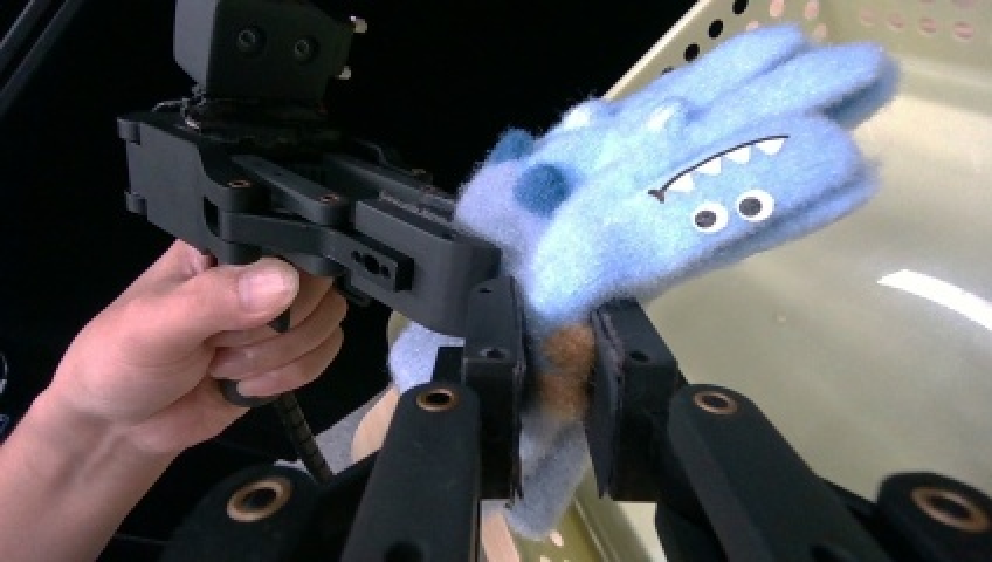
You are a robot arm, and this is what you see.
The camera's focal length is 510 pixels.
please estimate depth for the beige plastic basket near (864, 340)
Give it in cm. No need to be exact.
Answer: 20 centimeters
